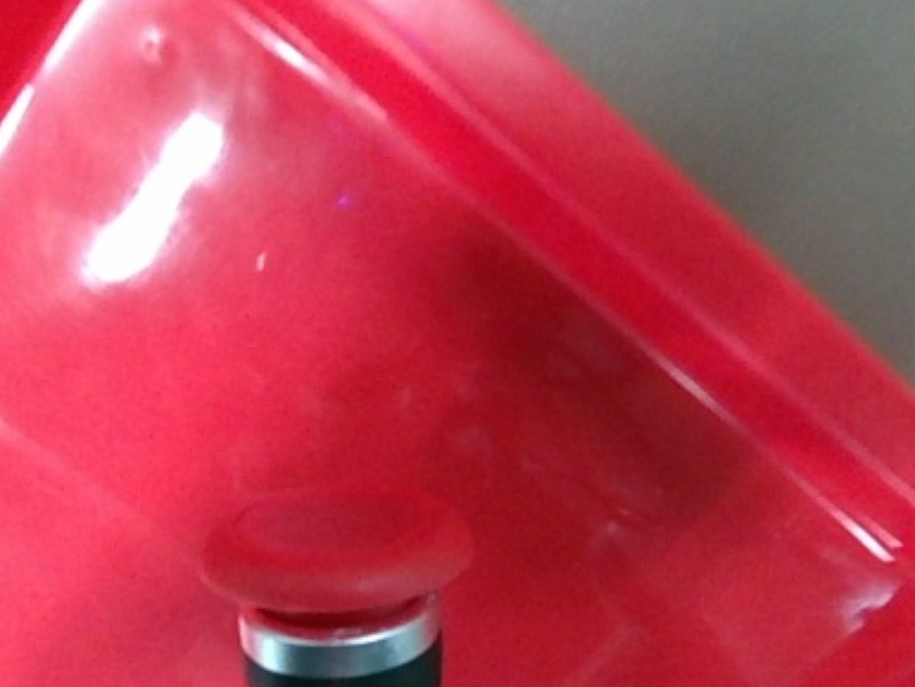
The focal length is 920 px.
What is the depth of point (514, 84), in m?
0.14
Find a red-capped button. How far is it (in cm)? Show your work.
Position in the image: (329, 547)
Edge pixels: (205, 551), (471, 551)
Apparent size = 471 − 205 = 266 px
Physical size ≈ 3.9 cm
Depth = focal length × physical size ÷ apparent size = 920 × 3.9 ÷ 266 = 13.5 cm
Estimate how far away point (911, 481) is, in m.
0.16
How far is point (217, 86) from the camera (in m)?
0.16
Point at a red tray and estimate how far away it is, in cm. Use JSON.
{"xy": [124, 196], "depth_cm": 16.2}
